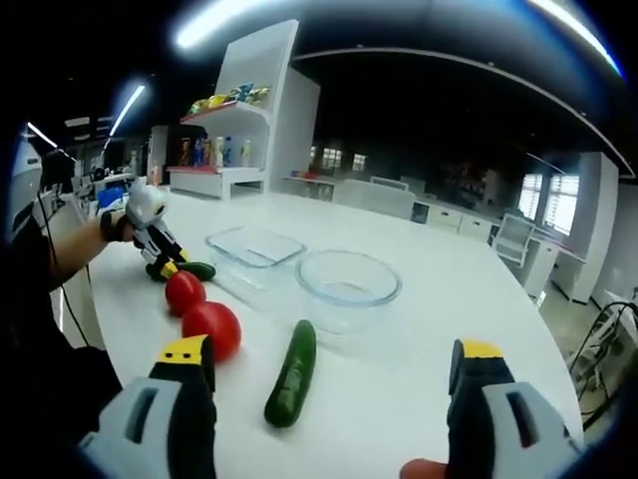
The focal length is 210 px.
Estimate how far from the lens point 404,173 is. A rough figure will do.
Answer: approximately 338 cm
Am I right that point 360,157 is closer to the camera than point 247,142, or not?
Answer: no
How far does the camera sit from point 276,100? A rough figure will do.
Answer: approximately 110 cm
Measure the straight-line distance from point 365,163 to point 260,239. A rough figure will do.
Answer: approximately 349 cm
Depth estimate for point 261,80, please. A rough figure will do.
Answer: approximately 106 cm
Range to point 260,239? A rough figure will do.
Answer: approximately 47 cm
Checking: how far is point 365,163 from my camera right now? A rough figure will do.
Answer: approximately 357 cm
